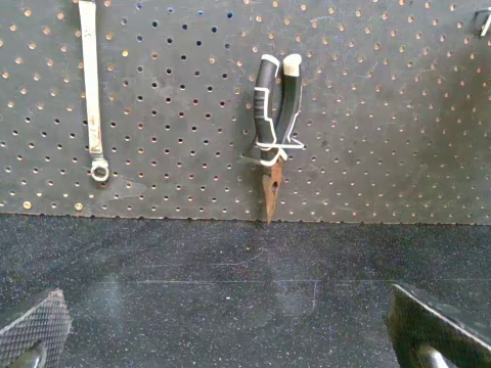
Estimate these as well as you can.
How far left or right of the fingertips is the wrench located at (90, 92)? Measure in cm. Left by 13.2cm
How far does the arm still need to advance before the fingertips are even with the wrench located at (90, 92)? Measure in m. Around 0.226m
